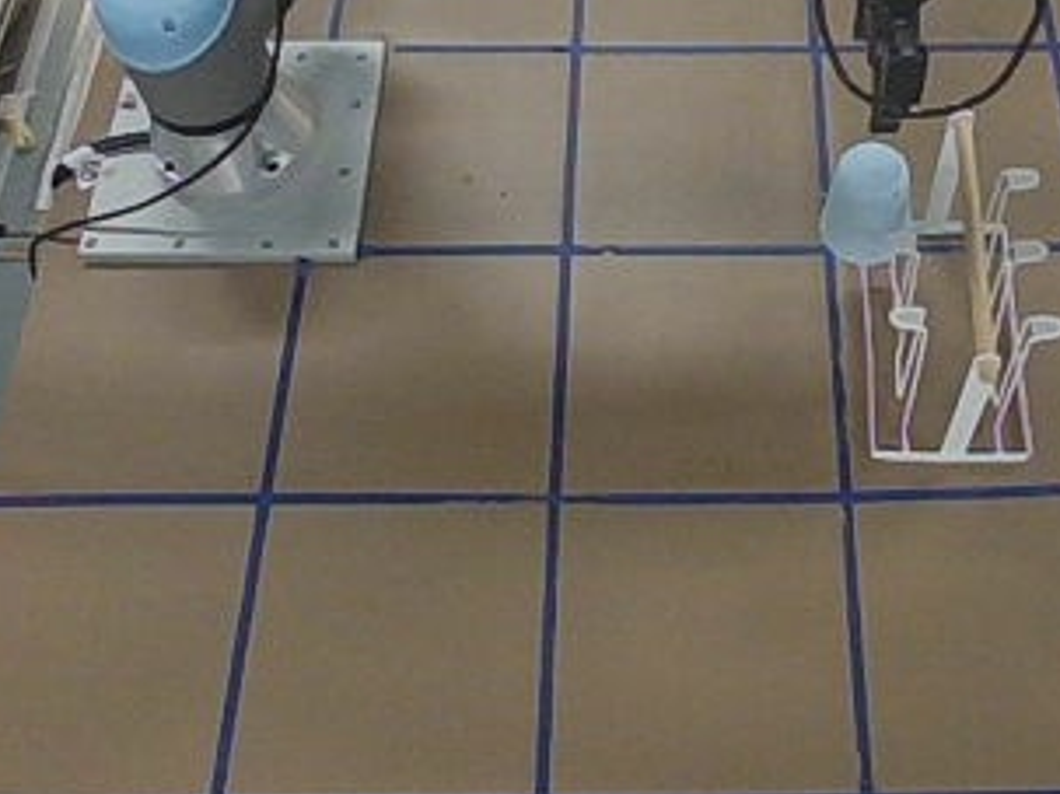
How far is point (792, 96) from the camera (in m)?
1.275
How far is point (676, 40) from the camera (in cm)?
130.6
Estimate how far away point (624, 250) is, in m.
1.185
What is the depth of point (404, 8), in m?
1.329
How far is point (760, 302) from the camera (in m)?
1.155
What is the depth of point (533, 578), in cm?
102.9
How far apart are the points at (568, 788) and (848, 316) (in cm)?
46.1
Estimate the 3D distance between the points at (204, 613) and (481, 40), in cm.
61.4
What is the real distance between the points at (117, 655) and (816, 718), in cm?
54.3
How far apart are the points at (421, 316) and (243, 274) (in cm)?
17.3
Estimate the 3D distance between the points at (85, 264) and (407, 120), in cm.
32.1
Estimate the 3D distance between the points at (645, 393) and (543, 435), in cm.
9.5
